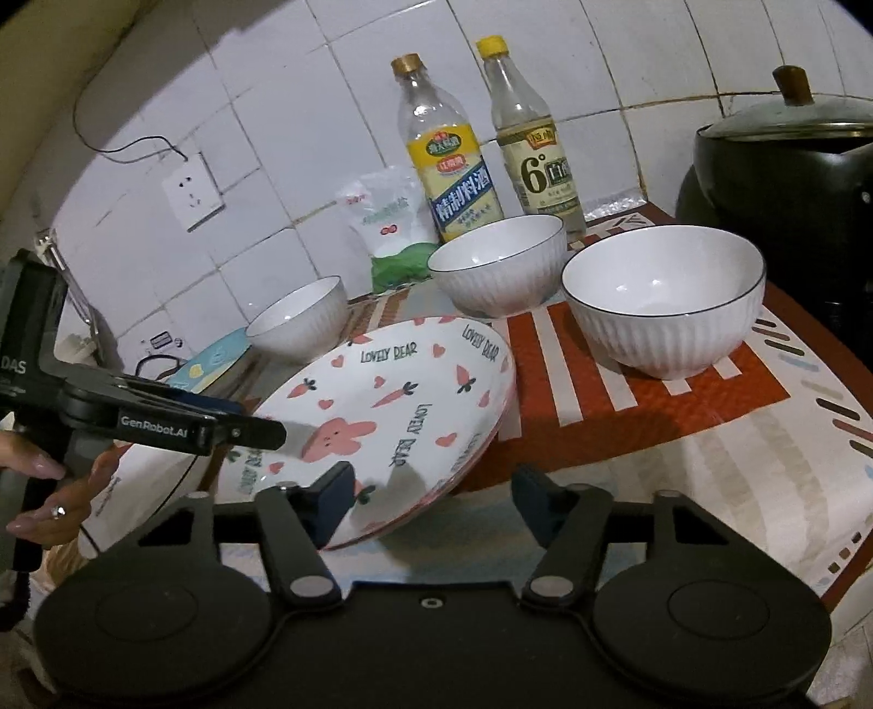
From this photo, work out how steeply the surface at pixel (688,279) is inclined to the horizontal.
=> 58 degrees.
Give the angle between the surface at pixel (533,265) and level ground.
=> 78 degrees.
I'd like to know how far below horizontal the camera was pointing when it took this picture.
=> 28 degrees.
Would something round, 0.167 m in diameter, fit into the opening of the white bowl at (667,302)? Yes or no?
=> No.
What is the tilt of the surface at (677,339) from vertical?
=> 17 degrees.
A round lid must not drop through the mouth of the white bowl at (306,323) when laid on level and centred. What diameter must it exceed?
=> 0.110 m.
